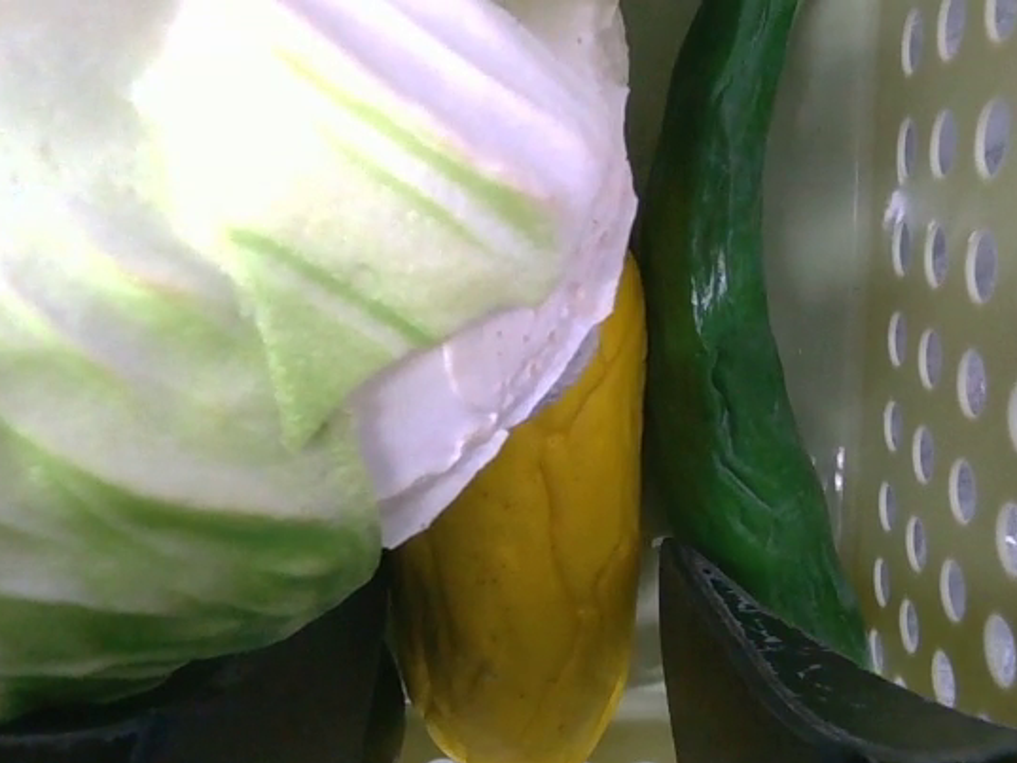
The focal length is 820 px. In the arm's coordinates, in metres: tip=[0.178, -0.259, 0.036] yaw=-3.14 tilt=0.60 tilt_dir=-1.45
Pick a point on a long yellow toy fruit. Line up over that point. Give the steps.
Long yellow toy fruit: pixel (516, 572)
Spot straight below the gripper: (523, 555)
Error right in the picture ≈ 0.003 m
Error up in the picture ≈ 0.012 m, ignoring height (the point only appears below the landing spot because of the viewpoint)
Picture right, in the arm's axes = (cos(yaw), sin(yaw)) = (cos(-3.14), sin(-3.14)) = (-1.000, -0.002)
Picture up, in the arm's axes = (-sin(yaw), cos(yaw)) = (0.002, -1.000)
Move = error right × picture right + error up × picture up = 0.003 × (-1.000, -0.002) + 0.012 × (0.002, -1.000) = (-0.003, -0.012) m
New position = tip + move = (0.178, -0.259) + (-0.003, -0.012) = (0.175, -0.271) m
Distance to move = √((-0.003)² + (-0.012)²) = 0.012 m
Lined up before moving (within 0.02 m)? 0.012 < 0.02, so yes
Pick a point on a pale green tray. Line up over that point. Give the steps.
Pale green tray: pixel (974, 349)
Spot straight below the gripper: (523, 555)
Error right in the picture ≈ 0.063 m
Error up in the picture ≈ 0.044 m
Picture right, in the arm's axes = (cos(yaw), sin(yaw)) = (cos(-3.14), sin(-3.14)) = (-1.000, -0.002)
Picture up, in the arm's axes = (-sin(yaw), cos(yaw)) = (0.002, -1.000)
Move = error right × picture right + error up × picture up = 0.063 × (-1.000, -0.002) + 0.044 × (0.002, -1.000) = (-0.063, -0.044) m
New position = tip + move = (0.178, -0.259) + (-0.063, -0.044) = (0.115, -0.303) m
Distance to move = √((-0.063)² + (-0.044)²) = 0.077 m
Lined up before moving (within 0.02 m)? 0.077 ≥ 0.02, so no
